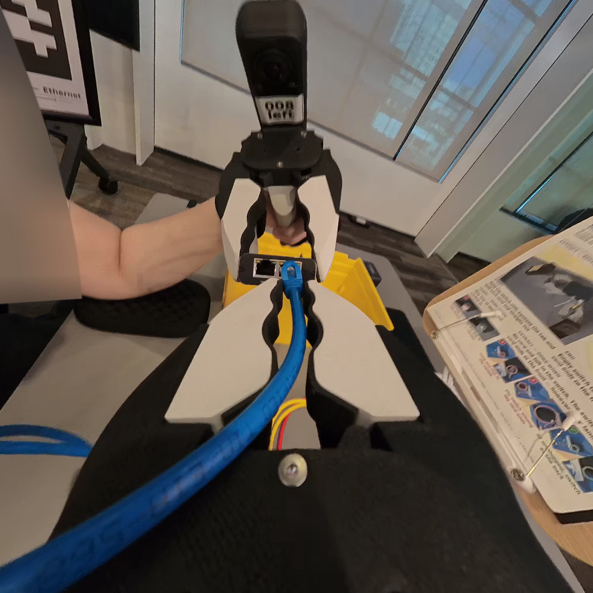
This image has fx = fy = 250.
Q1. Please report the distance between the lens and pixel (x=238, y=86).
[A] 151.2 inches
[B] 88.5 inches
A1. B

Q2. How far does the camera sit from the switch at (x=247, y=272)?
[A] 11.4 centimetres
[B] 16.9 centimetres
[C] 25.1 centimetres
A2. B

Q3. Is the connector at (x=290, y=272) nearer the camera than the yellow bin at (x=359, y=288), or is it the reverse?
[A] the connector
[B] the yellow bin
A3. A

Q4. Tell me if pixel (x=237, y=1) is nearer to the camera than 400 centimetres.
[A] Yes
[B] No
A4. A

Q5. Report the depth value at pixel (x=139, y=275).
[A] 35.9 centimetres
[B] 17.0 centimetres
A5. A

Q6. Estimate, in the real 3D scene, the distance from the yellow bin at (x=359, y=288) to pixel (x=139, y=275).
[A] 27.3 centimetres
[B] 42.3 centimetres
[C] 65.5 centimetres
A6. B

